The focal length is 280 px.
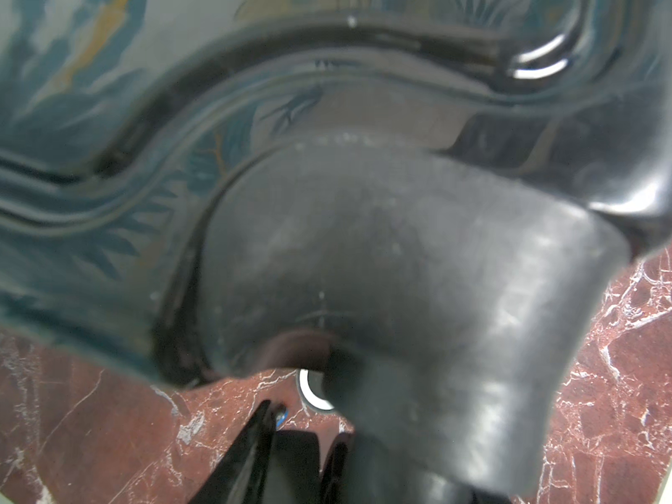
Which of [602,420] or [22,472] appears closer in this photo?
[602,420]

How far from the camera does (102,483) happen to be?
284mm

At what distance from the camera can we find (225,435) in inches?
11.12

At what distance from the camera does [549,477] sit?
0.867 feet

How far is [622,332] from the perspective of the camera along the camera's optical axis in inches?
10.90

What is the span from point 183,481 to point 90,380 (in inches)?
5.26

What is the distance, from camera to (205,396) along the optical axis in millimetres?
288

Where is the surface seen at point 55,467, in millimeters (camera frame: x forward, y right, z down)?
(288, -274, 198)

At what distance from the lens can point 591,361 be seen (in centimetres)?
27.5

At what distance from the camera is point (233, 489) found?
0.062 metres

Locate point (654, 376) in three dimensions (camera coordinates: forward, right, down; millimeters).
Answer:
(270, 321, 117)

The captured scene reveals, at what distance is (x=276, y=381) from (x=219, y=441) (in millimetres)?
75

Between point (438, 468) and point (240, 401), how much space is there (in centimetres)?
27.9

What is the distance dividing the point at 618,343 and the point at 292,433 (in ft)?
1.184

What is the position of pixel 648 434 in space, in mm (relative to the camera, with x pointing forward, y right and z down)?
(264, 307, 167)

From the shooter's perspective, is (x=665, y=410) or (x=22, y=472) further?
(x=22, y=472)

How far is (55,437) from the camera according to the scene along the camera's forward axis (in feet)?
0.955

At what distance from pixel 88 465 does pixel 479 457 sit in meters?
0.398

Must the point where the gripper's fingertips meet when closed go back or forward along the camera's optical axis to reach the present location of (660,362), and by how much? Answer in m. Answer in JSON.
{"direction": "forward", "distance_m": 0.176}

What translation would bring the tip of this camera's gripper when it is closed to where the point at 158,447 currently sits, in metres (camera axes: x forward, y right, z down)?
(0.189, -0.178, 0.129)

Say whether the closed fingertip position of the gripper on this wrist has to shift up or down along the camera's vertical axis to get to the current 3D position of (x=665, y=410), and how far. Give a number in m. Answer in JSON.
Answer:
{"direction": "down", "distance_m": 0.098}

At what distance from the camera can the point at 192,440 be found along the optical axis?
11.17 inches

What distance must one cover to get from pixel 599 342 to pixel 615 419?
0.069 meters

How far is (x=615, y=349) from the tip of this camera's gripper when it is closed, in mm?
336
